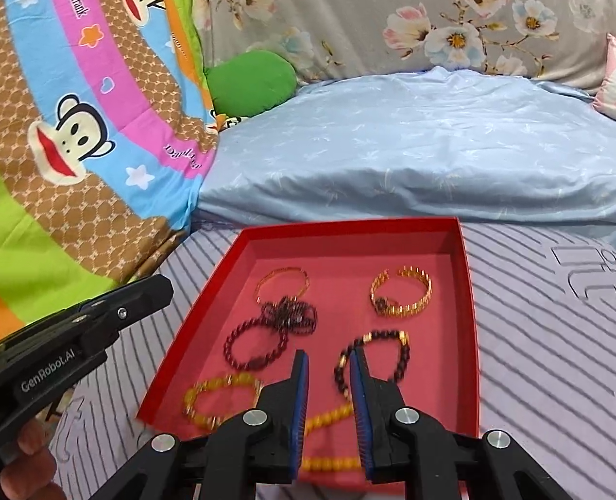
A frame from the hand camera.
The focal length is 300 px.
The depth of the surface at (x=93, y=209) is 43.5 centimeters.
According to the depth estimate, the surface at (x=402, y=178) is 40.6 centimeters from the camera.
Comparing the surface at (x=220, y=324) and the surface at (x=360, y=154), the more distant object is the surface at (x=360, y=154).
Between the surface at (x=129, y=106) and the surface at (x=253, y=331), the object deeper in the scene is the surface at (x=129, y=106).
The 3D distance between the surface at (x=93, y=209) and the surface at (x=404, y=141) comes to 55.8 centimeters.
